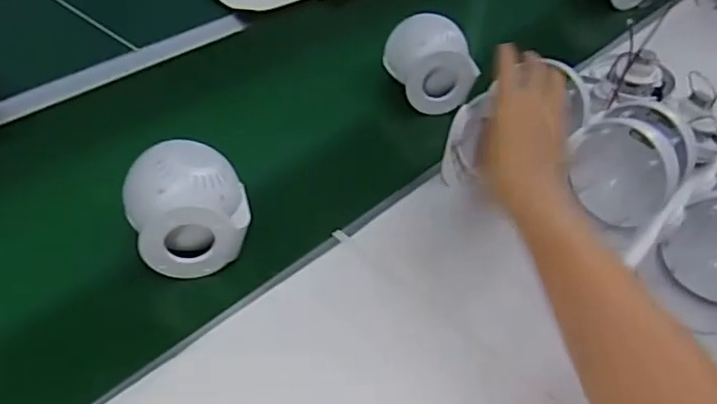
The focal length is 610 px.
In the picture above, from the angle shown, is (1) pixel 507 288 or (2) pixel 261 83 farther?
(2) pixel 261 83

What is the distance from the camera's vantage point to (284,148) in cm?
86.7

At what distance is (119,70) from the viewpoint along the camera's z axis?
818 millimetres

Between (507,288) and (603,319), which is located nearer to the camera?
(603,319)

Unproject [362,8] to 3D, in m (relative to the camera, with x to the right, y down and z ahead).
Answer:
(0.005, -0.324, 1.063)

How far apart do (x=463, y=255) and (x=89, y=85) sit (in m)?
0.530

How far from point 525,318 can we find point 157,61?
0.587m

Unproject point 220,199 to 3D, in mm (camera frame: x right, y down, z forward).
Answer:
(-130, -1, 574)

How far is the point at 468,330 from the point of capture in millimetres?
595

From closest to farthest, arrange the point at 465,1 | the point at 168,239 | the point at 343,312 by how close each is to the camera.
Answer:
1. the point at 168,239
2. the point at 343,312
3. the point at 465,1

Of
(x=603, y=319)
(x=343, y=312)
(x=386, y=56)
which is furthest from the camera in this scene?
(x=386, y=56)

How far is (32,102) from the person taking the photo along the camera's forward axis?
77.0 centimetres

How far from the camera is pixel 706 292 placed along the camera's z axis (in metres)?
0.590

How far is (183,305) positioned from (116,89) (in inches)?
13.64

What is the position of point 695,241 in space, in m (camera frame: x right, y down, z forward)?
(0.321, 0.039, 0.586)

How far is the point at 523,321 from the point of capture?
1.882 ft

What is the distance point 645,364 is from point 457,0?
1.093 metres

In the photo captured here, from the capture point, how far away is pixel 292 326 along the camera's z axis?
2.010ft

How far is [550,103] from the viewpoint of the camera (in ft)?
1.834

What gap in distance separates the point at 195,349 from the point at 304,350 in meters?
0.107

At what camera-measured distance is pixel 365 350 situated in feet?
2.010

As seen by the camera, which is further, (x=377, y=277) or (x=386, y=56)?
(x=386, y=56)
